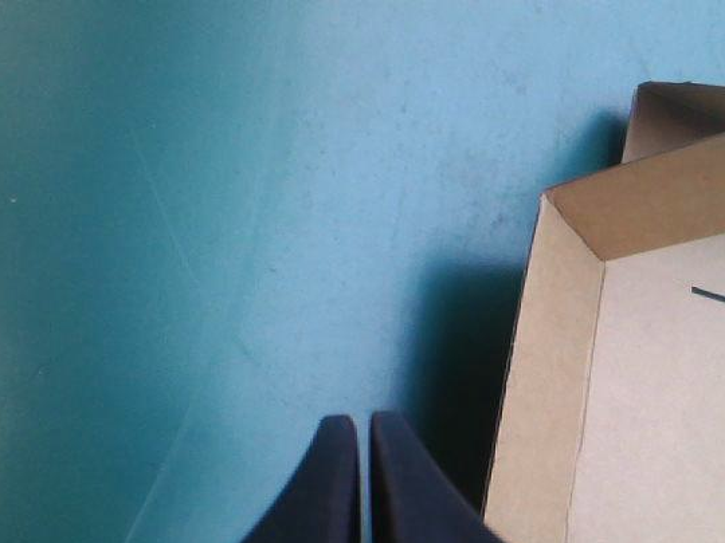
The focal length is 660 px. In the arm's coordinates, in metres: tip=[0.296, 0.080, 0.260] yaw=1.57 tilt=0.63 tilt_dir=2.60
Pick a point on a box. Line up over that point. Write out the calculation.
Box: pixel (657, 444)
Spot straight below the gripper: (207, 428)
Gap right in the picture ~ 0.241 m
Gap up in the picture ~ -0.017 m
Picture right, in the arm's axes = (cos(yaw), sin(yaw)) = (cos(1.57), sin(1.57)) = (0.001, 1.000)
Picture up, in the arm's axes = (-sin(yaw), cos(yaw)) = (-1.000, 0.001)
Move = gap right * picture right + gap up * picture up = 0.241 * (0.001, 1.000) + (-0.017) * (-1.000, 0.001) = (0.017, 0.241) m
New position = tip + move = (0.296, 0.080) + (0.017, 0.241) = (0.313, 0.321) m
Length of the move = sqrt(0.017**2 + 0.241**2) = 0.242 m
Lined up before the move (within 0.02 m)? 0.242 >= 0.02, so no
